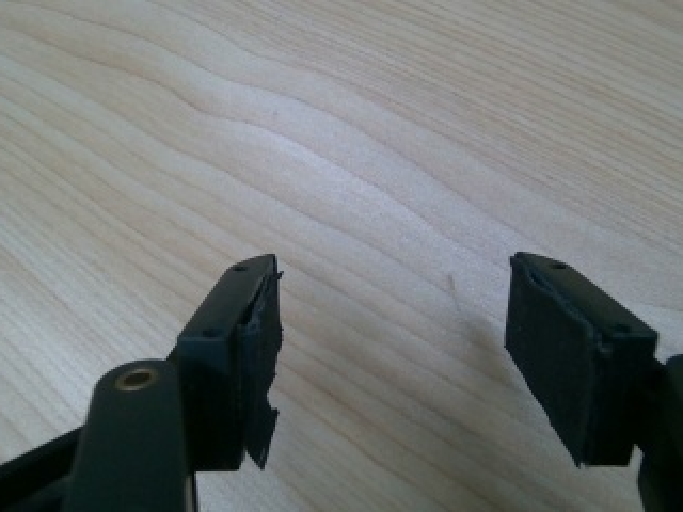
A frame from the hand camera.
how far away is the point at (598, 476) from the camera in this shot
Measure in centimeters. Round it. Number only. 10
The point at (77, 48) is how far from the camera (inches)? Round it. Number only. 7
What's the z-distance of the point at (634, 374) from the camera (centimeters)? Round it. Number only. 7
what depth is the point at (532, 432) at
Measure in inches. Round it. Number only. 4
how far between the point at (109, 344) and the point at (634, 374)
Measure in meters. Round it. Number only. 0.12
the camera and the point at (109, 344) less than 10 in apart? Yes
